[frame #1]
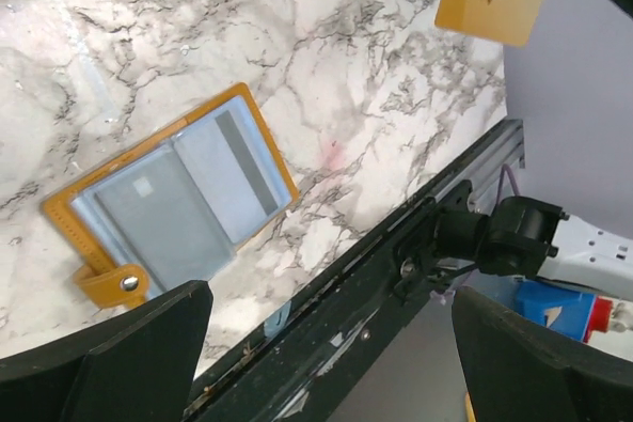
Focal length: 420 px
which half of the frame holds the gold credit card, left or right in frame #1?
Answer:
right
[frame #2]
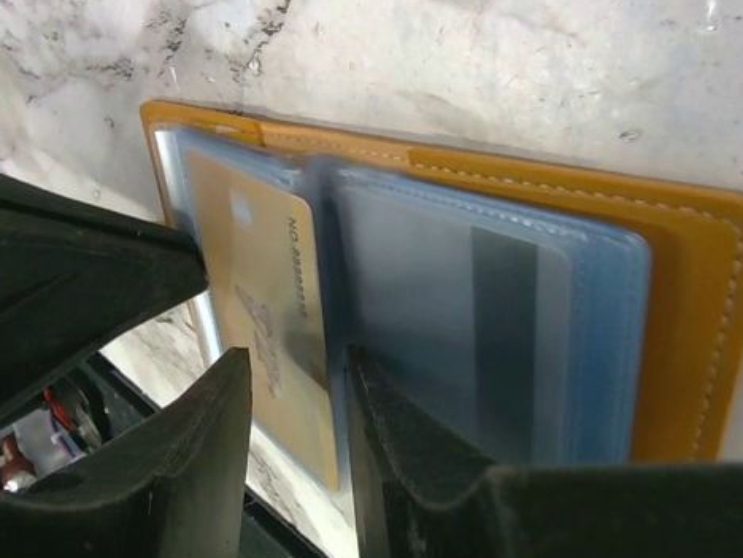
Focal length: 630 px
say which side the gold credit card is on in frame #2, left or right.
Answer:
left
